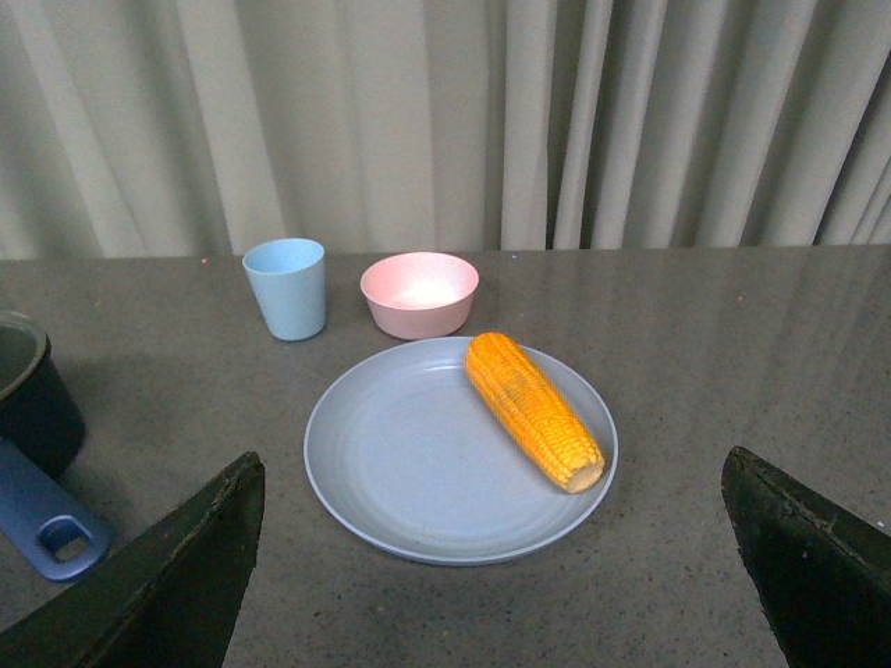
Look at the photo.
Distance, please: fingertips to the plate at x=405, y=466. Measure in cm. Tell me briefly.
It's 31.6 cm.
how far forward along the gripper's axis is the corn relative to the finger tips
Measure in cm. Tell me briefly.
24.4 cm ahead.
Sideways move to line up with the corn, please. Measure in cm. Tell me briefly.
Estimate: 5.3 cm right.
